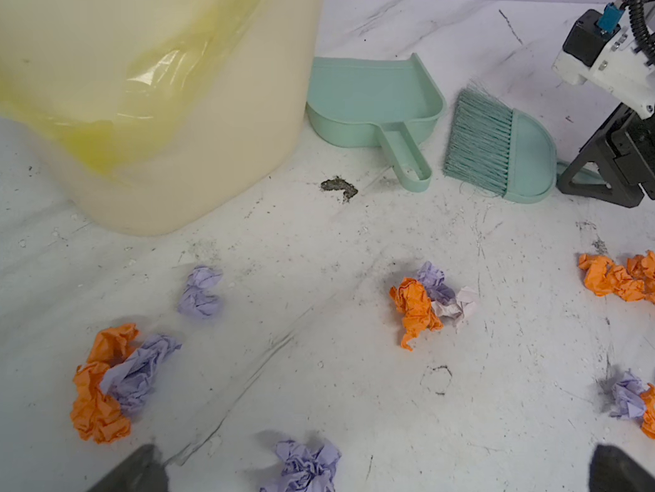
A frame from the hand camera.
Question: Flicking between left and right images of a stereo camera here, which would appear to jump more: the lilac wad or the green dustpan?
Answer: The lilac wad

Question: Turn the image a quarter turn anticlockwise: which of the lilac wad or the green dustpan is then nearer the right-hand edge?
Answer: The lilac wad

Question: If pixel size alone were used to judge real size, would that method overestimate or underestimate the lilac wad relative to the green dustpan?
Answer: Overestimate

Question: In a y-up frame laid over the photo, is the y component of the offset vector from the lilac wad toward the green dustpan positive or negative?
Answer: Positive

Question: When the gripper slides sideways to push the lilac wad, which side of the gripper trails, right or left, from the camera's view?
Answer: Right

